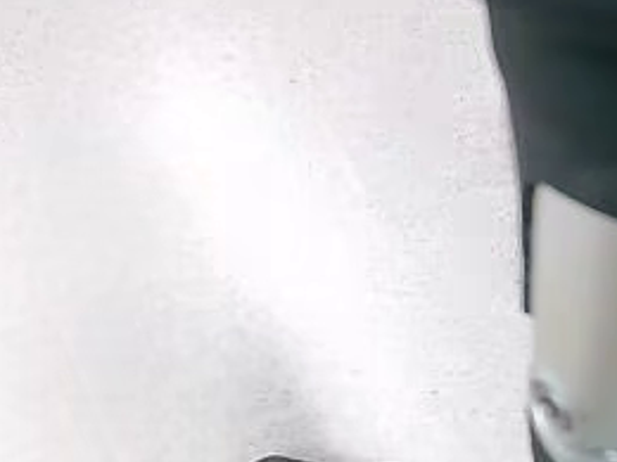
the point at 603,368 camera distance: 140 mm.
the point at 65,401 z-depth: 562 mm.
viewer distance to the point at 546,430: 161 mm.
